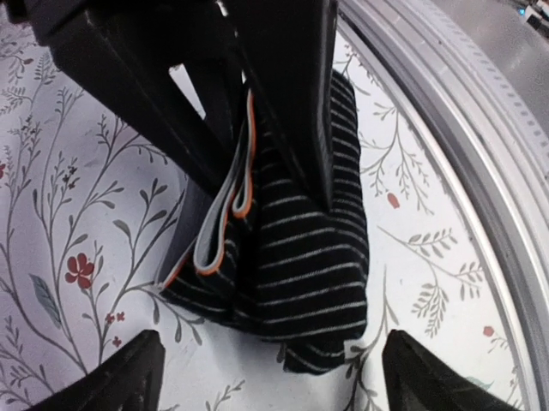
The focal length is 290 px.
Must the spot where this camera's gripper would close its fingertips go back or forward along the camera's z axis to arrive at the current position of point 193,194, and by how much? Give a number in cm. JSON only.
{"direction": "forward", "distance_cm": 3.0}

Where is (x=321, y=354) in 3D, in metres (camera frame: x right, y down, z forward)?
(0.014, 0.043, 0.075)

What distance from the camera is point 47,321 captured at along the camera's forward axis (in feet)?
0.300

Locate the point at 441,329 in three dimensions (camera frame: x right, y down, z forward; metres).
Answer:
(0.078, 0.059, 0.110)

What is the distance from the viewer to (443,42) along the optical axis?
0.212 meters

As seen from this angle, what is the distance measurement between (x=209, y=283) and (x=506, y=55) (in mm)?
391

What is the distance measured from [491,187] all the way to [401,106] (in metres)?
0.087

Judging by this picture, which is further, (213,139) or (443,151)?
(443,151)

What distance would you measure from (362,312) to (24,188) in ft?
0.528

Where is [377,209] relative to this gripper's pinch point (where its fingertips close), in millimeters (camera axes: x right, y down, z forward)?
(49, -48, 38)

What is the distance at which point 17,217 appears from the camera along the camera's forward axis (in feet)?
0.351

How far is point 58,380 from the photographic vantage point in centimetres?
8.2

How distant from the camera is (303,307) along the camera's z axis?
0.235 feet

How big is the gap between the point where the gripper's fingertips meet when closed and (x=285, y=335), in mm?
27

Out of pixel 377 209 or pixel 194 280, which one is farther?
pixel 377 209

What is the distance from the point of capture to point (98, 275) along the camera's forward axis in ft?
0.340

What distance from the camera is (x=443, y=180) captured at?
0.171 m

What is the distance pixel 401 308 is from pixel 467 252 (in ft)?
0.170

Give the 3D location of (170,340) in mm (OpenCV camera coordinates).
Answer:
(-39, 53, 98)

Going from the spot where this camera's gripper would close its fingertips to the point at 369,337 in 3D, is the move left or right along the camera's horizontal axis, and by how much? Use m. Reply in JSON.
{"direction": "right", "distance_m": 0.039}

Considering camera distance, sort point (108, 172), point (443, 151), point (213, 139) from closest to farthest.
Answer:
1. point (213, 139)
2. point (108, 172)
3. point (443, 151)

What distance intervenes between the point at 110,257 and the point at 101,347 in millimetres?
38

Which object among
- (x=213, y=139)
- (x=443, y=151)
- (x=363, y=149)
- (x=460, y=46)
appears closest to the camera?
(x=213, y=139)

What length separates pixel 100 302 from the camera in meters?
0.099

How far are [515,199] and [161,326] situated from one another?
0.710 feet

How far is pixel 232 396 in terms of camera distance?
92mm

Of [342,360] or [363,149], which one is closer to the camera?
[342,360]
